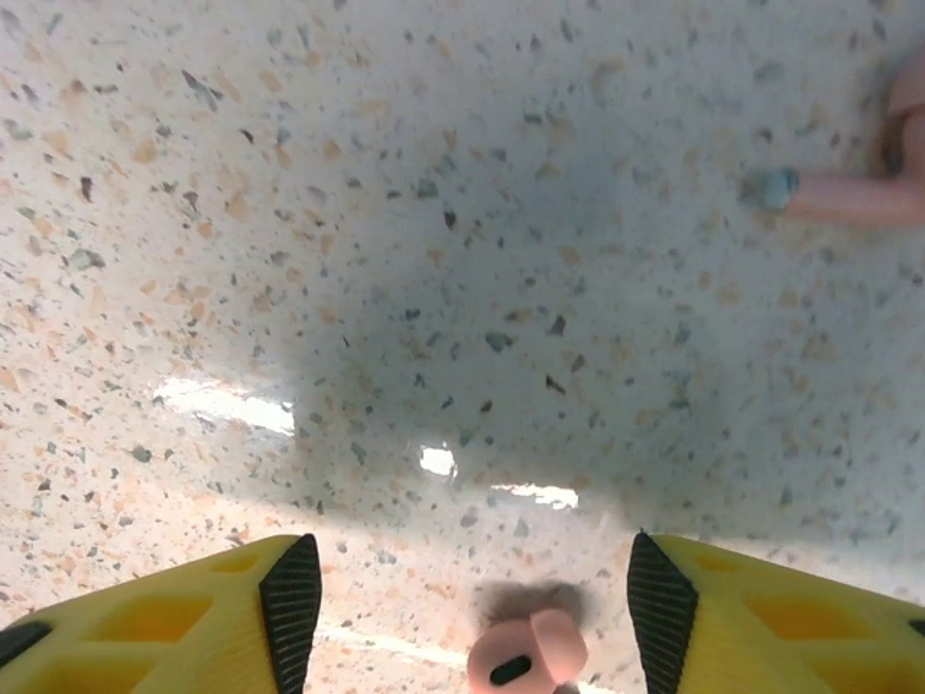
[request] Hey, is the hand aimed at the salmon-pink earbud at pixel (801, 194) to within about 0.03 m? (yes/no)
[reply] no
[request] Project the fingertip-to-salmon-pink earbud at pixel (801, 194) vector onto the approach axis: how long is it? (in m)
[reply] roughly 0.01 m
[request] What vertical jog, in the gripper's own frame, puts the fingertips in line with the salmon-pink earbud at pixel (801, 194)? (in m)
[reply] up 0.06 m
